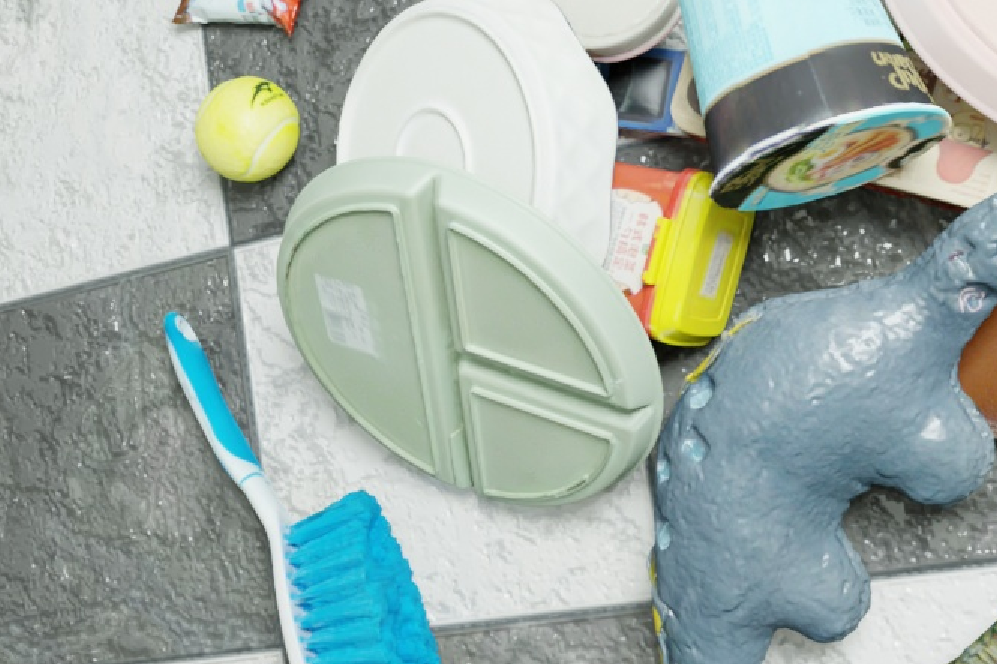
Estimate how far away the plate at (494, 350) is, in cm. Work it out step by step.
Edge pixels: (307, 185), (625, 474)
True size: about 22.6 cm
Apparent size = sqrt((625 - 307)^2 + (474 - 185)^2) = 430 px
Focal length: about 1380 px
Depth = focal length * true size / apparent size = 1380 * 22.6 / 430 = 72.5 cm
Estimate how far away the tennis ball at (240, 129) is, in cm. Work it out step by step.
Edge pixels: (194, 129), (300, 129)
True size: about 6.7 cm
Apparent size = 300 - 194 = 106 px
Depth = focal length * true size / apparent size = 1380 * 6.7 / 106 = 87.2 cm
